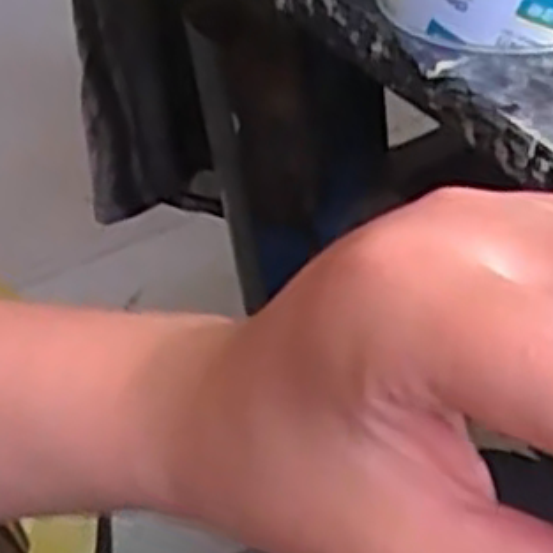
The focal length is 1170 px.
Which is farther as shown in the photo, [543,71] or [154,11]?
[154,11]

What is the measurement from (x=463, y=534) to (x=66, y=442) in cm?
9.9

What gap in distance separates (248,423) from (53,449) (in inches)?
2.42

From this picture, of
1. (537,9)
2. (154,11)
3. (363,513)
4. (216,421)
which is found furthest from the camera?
(154,11)

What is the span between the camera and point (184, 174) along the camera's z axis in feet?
2.617

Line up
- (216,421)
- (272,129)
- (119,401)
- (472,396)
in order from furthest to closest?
(272,129) → (119,401) → (216,421) → (472,396)

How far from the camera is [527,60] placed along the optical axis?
1.050 feet

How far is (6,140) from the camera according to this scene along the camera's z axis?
2.137 m

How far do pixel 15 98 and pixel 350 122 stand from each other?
65.97 inches

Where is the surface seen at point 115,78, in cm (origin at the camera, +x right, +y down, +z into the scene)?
(-10.3, -12.7, 74.7)

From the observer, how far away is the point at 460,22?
1.061 feet

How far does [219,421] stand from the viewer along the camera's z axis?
0.724 feet

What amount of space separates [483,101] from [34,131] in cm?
188.7

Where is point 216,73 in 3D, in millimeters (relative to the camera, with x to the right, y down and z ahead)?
(-29, -97, 554)

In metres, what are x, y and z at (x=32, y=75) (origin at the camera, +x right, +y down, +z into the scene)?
(-0.435, -0.360, 2.091)

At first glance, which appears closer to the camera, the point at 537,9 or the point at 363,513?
the point at 363,513

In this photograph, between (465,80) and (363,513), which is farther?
(465,80)

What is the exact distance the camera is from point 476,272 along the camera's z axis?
0.180 metres

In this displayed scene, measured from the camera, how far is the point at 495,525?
18.8cm

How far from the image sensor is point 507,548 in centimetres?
18.5

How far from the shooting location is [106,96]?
75.0cm

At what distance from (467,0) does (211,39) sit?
24.2cm

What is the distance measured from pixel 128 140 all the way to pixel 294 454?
599 millimetres
